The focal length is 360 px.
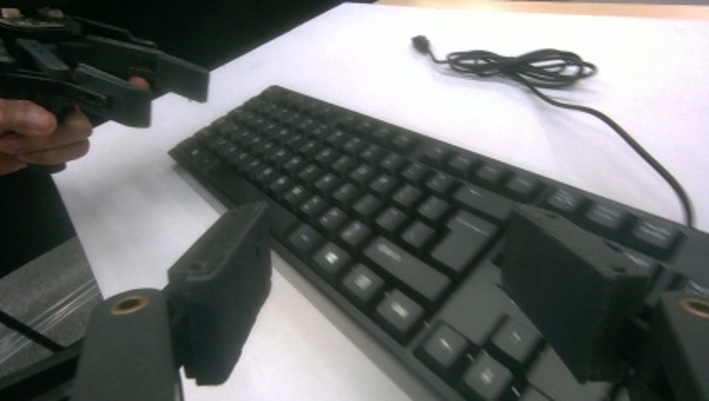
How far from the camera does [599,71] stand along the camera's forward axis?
0.300m

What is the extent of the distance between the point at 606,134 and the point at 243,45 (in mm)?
589

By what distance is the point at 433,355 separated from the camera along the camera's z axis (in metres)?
0.145

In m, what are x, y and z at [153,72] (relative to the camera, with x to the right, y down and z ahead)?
(-0.147, -0.094, 0.265)

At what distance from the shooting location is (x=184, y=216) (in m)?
0.281

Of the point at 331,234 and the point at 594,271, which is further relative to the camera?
the point at 331,234

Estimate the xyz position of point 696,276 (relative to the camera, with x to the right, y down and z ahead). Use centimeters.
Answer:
(13.5, 3.0, 14.2)

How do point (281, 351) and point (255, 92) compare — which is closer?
point (281, 351)

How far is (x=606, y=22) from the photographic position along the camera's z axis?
0.362 meters

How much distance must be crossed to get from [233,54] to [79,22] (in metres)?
0.395

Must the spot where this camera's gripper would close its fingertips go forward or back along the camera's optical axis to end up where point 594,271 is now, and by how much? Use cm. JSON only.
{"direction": "back", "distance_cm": 4.5}

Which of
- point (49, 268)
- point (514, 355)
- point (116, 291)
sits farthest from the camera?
point (49, 268)

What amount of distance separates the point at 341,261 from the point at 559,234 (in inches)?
4.87

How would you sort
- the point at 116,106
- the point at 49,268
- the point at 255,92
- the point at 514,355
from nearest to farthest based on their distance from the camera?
the point at 514,355 → the point at 116,106 → the point at 255,92 → the point at 49,268

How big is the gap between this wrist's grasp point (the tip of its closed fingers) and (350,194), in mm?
112

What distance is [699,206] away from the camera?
186 millimetres

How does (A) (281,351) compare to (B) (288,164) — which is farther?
(B) (288,164)

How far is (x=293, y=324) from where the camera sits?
0.625ft

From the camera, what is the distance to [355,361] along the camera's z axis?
16.9 cm

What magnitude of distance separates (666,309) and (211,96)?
0.473 m

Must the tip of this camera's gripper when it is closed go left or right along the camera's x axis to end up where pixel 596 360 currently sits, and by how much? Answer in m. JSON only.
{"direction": "right", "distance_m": 0.037}

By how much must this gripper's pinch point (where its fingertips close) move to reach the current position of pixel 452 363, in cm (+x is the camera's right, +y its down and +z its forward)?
(3.0, 5.7, 2.9)

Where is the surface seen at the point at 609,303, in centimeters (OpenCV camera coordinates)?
(4.6, 1.9, 6.5)

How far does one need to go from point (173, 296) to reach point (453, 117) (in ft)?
0.898

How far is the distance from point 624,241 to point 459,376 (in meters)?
0.097

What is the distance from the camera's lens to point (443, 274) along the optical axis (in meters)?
0.171

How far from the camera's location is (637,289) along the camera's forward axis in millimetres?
64
